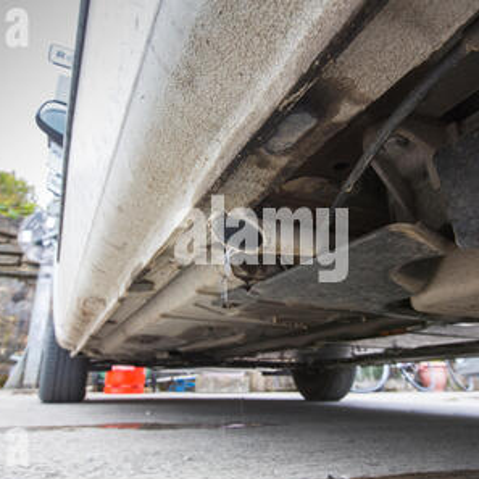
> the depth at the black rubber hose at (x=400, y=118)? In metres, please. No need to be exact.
It's roughly 0.82 m from the lens.
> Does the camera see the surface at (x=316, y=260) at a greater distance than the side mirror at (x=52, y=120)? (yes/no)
no
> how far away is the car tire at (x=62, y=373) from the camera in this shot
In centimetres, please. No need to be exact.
276 cm.
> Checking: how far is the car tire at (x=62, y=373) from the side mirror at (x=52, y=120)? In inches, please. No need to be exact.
About 55 in apart.
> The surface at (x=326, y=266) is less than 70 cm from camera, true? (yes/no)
no
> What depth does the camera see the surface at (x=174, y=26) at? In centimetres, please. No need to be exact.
About 77 cm from the camera.
